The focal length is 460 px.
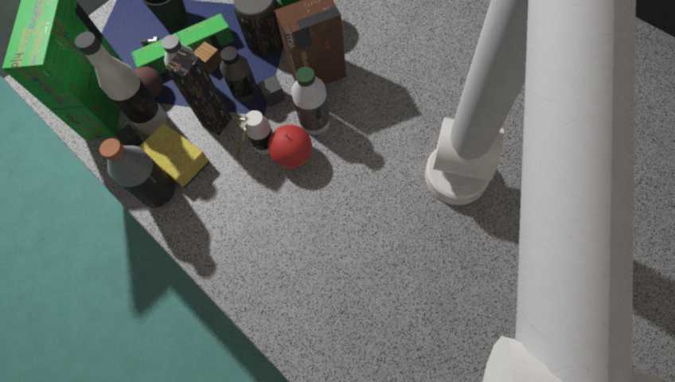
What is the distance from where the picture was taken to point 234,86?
0.863m

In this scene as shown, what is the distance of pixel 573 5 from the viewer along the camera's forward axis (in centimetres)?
28.0

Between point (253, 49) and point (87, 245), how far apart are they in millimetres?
1022

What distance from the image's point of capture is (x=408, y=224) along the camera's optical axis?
31.05 inches

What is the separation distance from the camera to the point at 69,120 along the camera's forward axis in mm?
837

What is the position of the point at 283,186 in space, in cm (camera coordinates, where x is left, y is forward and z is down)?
(9.6, 83.2, -0.8)

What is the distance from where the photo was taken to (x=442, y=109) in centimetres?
87.2

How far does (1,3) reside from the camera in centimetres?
100.8

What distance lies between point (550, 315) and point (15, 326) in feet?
5.543

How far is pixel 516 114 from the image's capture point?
33.73 inches

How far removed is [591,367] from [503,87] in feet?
1.111

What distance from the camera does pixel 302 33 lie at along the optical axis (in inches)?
30.18

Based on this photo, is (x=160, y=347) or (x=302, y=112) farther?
(x=160, y=347)

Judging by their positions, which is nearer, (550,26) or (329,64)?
(550,26)

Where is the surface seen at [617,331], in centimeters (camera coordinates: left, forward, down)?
(-15.5, 25.7, 7.8)

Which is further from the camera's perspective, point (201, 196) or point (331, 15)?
point (201, 196)

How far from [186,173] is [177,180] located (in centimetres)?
1.9

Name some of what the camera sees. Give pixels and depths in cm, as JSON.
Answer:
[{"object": "bottle", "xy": [258, 130], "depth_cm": 79.5}, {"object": "box", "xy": [61, 65], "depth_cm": 74.2}]
